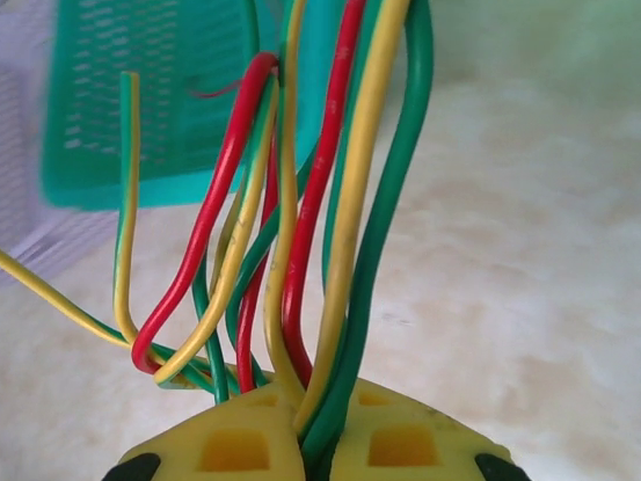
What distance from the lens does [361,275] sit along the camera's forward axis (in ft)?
0.231

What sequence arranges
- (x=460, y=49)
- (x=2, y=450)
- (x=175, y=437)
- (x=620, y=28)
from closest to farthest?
(x=175, y=437), (x=620, y=28), (x=460, y=49), (x=2, y=450)

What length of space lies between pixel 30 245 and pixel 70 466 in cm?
24.2

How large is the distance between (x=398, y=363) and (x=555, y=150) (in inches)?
5.84

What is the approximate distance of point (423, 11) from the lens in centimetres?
6.4

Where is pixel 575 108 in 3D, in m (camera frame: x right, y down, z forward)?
(0.131, -0.068, 0.232)

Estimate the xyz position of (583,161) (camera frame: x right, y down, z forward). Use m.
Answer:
(0.133, -0.040, 0.229)

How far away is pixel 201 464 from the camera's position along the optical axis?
6.4 cm

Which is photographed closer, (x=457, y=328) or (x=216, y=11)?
(x=457, y=328)

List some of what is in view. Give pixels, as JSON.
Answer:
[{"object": "cables", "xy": [312, 197]}]

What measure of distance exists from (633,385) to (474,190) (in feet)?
0.396

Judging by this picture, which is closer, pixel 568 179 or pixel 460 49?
pixel 568 179

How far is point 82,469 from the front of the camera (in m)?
0.454

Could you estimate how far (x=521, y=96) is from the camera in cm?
24.8

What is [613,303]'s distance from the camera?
0.217 m

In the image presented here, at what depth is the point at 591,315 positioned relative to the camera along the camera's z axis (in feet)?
0.726

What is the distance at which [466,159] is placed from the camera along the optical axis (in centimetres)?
26.2

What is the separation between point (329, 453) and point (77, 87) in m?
0.378
